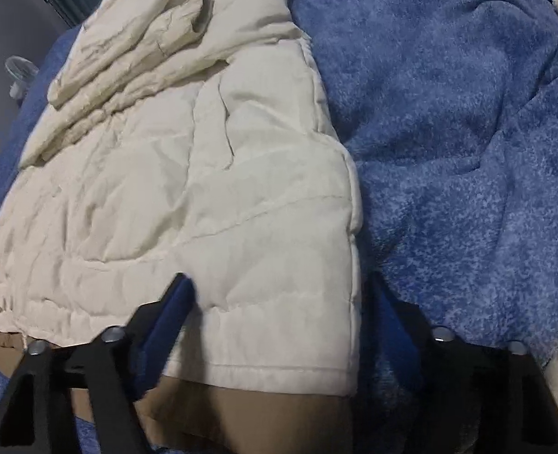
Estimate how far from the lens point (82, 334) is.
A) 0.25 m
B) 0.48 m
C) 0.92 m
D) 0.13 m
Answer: D)
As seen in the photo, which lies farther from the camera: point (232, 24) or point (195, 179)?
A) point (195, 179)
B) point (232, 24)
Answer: B)
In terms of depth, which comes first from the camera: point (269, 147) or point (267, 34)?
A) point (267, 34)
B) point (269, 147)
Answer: B)
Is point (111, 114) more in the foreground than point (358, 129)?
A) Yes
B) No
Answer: B)
